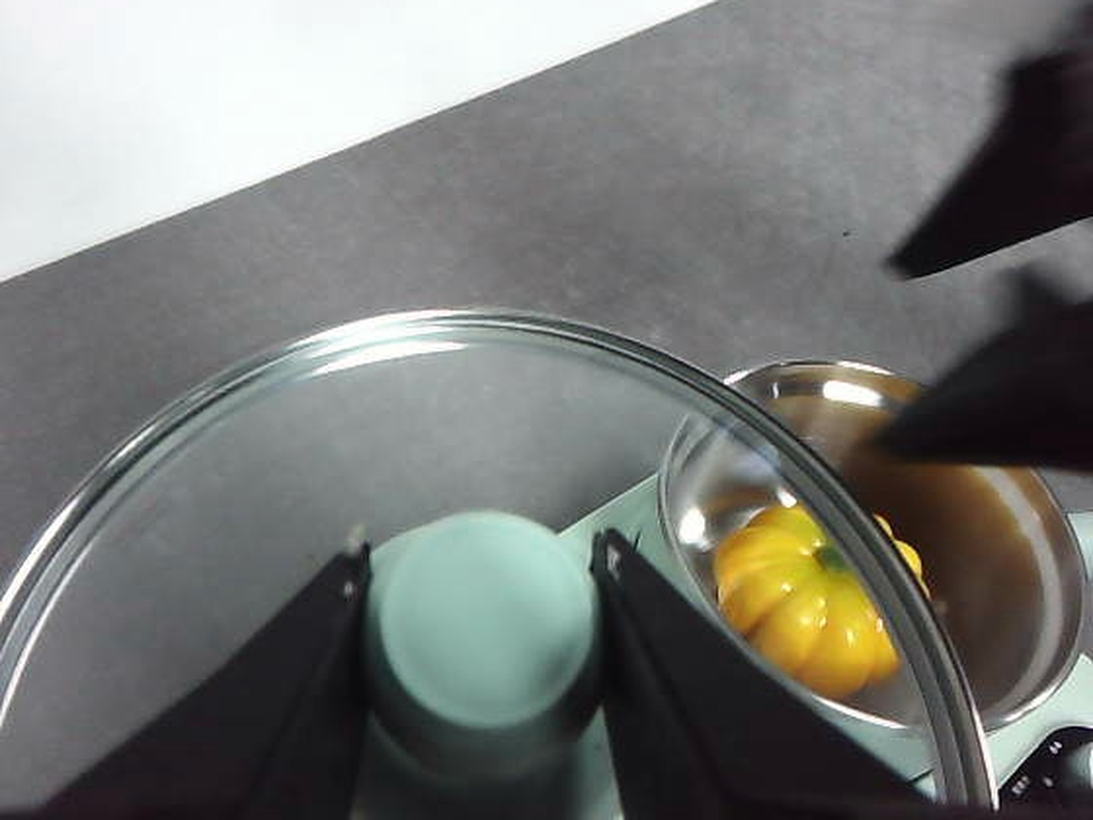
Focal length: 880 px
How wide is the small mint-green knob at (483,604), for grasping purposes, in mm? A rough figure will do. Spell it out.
twenty-seven millimetres
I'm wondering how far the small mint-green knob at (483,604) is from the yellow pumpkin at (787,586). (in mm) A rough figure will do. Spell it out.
two hundred seventy-six millimetres
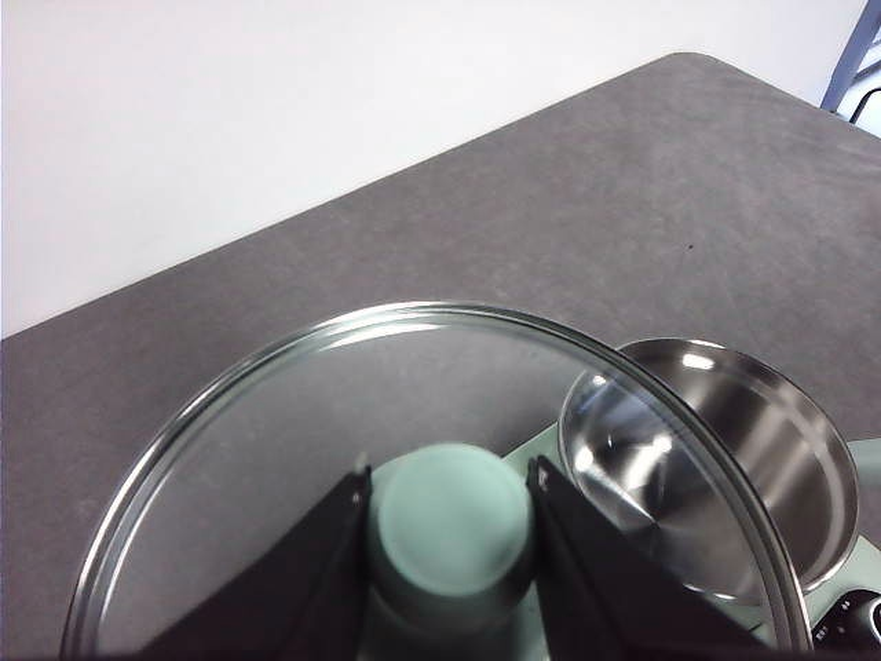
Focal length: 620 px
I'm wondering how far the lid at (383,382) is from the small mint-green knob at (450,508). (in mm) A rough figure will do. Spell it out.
seventy millimetres
